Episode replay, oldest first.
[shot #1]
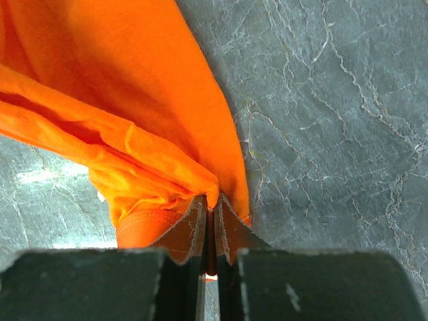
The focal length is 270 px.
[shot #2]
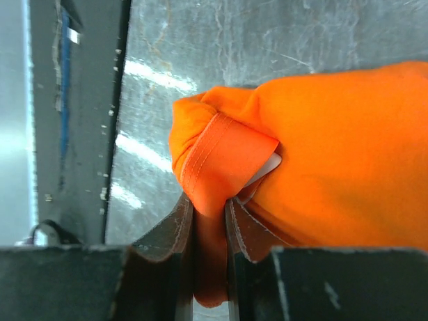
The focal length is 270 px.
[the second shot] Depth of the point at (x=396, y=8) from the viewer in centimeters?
9.8cm.
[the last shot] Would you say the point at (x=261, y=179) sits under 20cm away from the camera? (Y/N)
Y.
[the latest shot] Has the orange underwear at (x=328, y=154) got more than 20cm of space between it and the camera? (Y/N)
N.
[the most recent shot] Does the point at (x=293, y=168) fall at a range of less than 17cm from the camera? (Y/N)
Y.
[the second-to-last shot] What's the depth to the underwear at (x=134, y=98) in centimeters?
12.9cm.
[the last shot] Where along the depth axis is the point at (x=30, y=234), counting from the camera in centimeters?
34.0cm.
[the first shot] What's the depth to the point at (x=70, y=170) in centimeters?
17.6cm.
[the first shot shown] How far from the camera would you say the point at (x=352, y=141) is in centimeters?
12.9cm.
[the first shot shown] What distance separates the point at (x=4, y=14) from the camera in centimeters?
12.7cm.
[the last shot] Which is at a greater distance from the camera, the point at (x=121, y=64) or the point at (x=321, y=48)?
The point at (x=121, y=64).
